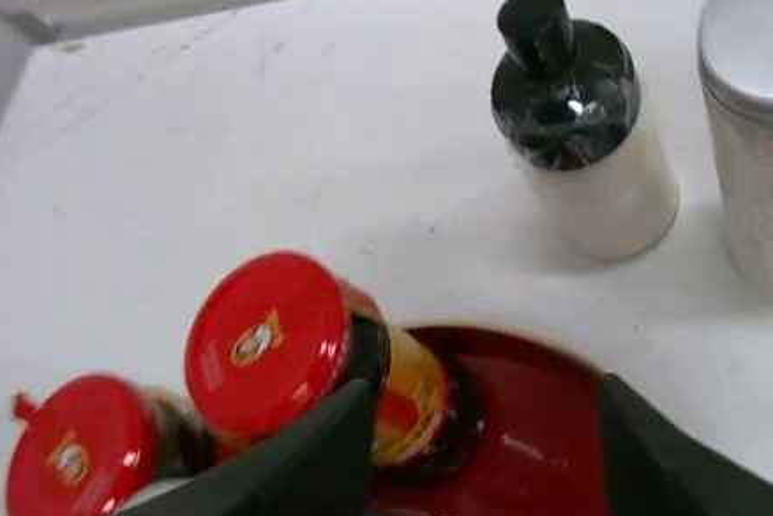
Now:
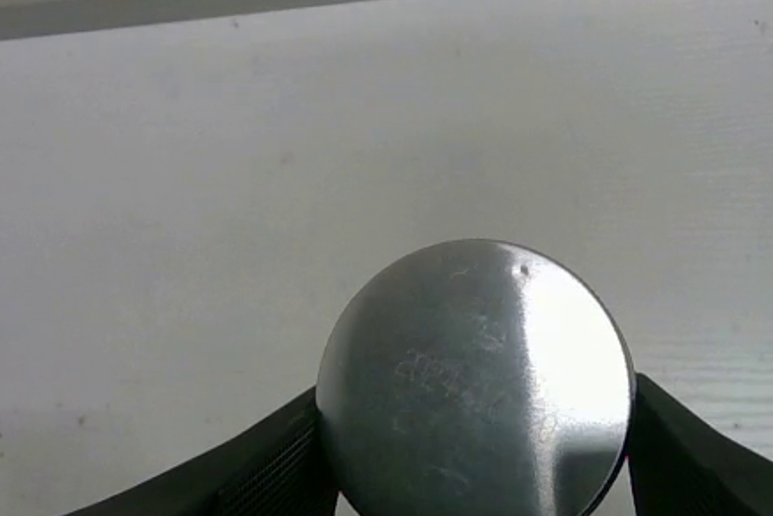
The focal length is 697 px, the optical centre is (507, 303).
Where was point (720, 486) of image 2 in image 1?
on the gripper
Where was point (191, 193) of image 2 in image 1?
hidden
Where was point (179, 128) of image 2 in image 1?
hidden
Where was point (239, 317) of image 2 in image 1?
hidden
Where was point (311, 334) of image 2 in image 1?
hidden
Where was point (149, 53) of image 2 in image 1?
out of view
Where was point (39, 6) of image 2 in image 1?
out of view
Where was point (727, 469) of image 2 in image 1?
on the gripper
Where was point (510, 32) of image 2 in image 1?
out of view
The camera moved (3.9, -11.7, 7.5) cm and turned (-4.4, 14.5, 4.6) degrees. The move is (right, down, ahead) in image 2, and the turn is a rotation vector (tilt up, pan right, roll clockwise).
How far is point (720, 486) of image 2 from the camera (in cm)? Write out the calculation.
Match in image 1: it moves with the camera, so can't triangulate
Depth: about 8.6 cm
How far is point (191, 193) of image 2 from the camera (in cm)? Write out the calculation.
Match in image 1: hidden, so can't triangulate
Depth: about 32.2 cm
